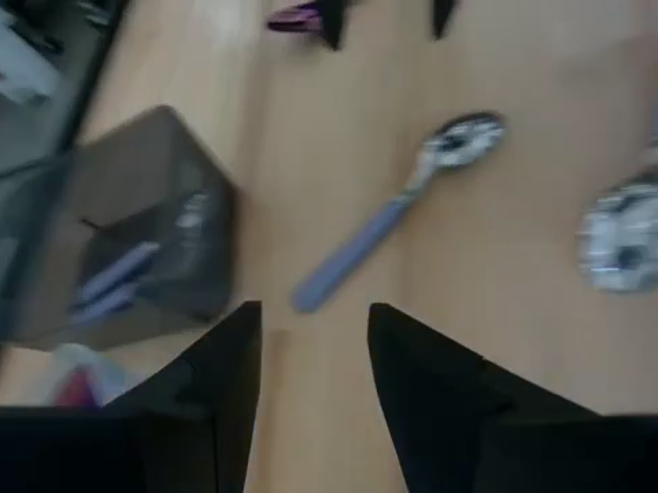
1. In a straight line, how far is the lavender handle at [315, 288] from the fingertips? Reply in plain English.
Looks like 16.3 centimeters.
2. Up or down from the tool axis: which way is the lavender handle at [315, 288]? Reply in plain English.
You'd move down.
